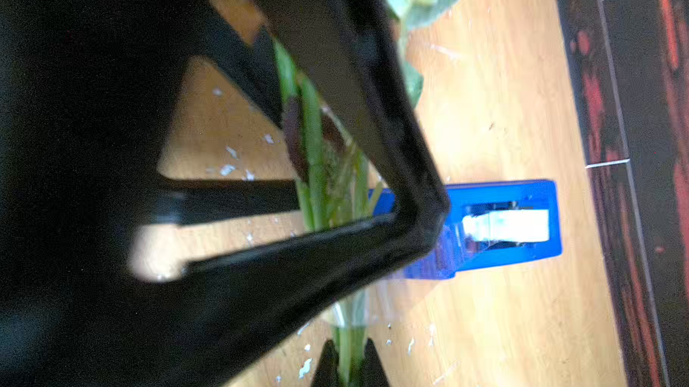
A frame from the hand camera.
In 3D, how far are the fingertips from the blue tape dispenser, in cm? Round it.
About 14 cm.
